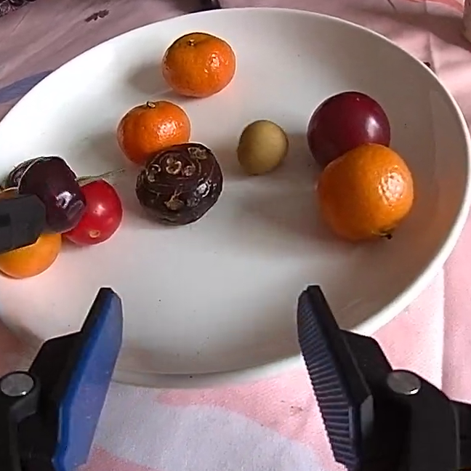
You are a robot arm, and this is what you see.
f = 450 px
(1) In this photo, with respect to the red tomato @ (99, 220), does the plate @ (208, 293) appear left or right?
Solution: right
(2) Which side of the image would the orange fruit @ (365, 187) move toward on its way to the plate @ (208, 293), the left or the right?
Solution: left
(3) what move in the camera's directions, left/right, up/down and forward/back, gets the dark patterned fruit @ (180, 181) to where the red tomato @ (99, 220) is? Answer in cm.
Solution: left 3.6 cm, down 1.7 cm, back 0.5 cm
(4) From this view, does the dark patterned fruit @ (180, 181) appear narrower than 2.7 cm?
Solution: nope
(5) On screen, is the dark patterned fruit @ (180, 181) positioned down or up compared with the plate @ (208, 293)?
Solution: up
